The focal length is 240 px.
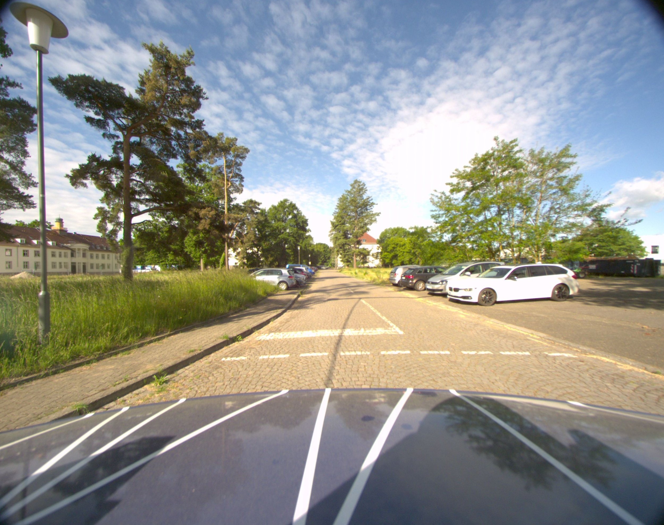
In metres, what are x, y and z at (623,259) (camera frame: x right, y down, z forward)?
(26.50, -0.20, 22.51)

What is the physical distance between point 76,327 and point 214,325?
106 inches

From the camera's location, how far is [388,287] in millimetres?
18367

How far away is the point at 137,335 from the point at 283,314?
428cm

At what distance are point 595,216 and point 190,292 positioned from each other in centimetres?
2494

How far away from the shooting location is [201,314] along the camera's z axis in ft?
22.1

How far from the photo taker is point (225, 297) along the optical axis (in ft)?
26.9

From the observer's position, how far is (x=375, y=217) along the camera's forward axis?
76.2 metres

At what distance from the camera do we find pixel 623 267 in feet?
71.9

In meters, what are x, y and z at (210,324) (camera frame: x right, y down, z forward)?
(-3.35, 1.72, 6.56)

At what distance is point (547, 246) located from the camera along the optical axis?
18868 mm

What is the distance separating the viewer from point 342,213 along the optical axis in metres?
77.7

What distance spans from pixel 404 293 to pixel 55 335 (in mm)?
14078

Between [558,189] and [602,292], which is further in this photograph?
[558,189]

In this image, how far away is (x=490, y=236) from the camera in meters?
15.8

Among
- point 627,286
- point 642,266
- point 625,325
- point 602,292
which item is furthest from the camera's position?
point 642,266

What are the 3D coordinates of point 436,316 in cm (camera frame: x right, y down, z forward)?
(337, 178, 790)

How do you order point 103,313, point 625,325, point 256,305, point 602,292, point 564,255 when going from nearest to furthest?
point 103,313 < point 625,325 < point 256,305 < point 602,292 < point 564,255

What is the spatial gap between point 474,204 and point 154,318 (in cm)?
2214

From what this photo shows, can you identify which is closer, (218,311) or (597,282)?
(218,311)

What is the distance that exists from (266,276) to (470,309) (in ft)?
37.9

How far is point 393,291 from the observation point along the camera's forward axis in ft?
53.0
